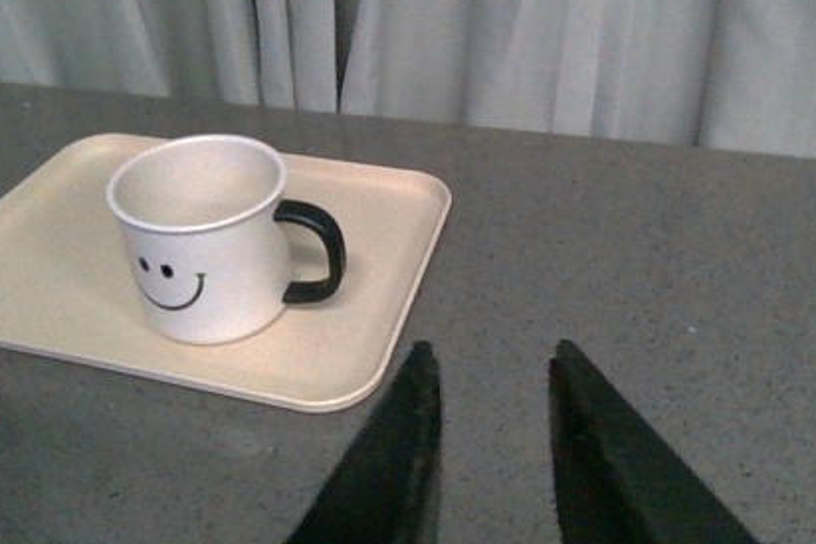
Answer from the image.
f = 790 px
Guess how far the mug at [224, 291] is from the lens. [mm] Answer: It's 417 mm away.
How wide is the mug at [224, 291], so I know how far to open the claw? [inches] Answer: My estimate is 3.7 in.
